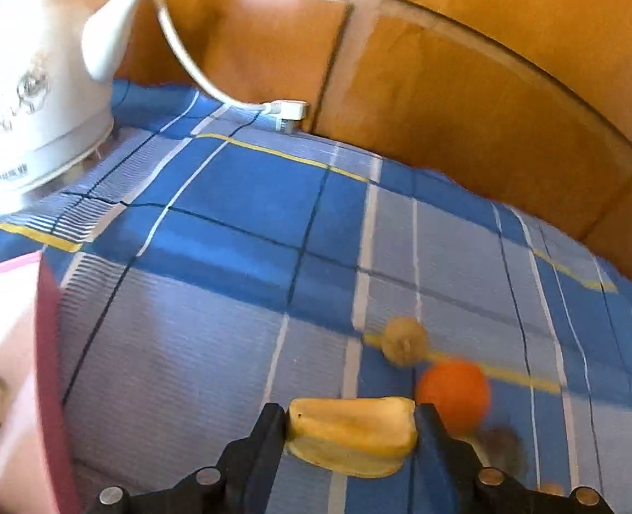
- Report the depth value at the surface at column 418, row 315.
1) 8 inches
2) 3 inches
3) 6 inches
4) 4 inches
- 1)
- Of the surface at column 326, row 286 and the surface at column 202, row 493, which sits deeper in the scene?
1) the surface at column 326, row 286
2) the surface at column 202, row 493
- 1)
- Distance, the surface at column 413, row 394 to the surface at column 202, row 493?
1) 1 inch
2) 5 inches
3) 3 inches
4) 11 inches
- 2)
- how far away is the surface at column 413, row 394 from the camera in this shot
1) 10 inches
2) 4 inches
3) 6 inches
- 3)
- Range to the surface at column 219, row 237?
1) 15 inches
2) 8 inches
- 2)
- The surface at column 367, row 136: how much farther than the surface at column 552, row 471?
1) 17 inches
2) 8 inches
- 2)
